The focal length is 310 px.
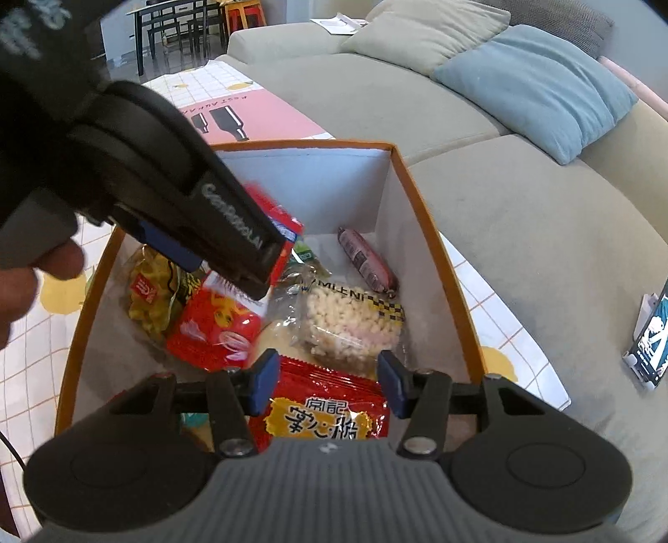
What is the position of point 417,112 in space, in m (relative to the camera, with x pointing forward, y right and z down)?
(0.556, 0.176, -0.345)

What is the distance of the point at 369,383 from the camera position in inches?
7.74

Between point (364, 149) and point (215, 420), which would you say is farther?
point (364, 149)

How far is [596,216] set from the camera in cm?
40.0

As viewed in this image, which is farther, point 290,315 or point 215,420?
point 290,315

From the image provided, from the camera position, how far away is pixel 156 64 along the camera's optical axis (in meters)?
2.40

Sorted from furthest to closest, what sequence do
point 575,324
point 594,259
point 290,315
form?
point 594,259
point 575,324
point 290,315

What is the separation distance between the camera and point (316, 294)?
0.24 m

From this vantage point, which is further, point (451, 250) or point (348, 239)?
point (451, 250)

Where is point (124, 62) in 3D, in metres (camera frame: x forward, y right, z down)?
(2.671, -2.730, -2.905)

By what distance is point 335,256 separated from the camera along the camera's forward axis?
314mm

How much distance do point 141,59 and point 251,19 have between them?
49.52 inches

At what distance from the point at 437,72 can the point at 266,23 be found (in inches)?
90.30

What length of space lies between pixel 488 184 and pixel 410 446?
47.1 cm

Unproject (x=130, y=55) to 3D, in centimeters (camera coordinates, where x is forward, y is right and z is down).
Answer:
(271.4, -271.5, -305.8)

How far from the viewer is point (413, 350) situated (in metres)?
0.22

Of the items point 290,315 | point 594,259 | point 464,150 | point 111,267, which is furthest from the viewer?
point 464,150

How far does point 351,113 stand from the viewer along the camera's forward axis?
53.5cm

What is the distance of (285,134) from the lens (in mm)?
469

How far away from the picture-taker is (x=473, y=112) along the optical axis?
58.6cm

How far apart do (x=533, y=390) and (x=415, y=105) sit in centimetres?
58.6

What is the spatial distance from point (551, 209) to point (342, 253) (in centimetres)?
35.7

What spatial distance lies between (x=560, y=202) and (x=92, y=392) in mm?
617
